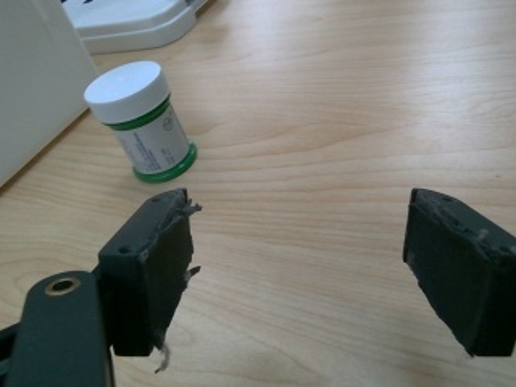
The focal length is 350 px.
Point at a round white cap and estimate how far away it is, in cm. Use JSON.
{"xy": [126, 92], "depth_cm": 16.4}
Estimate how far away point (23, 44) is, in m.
0.221
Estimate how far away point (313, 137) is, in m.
0.195
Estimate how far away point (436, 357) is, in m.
0.107
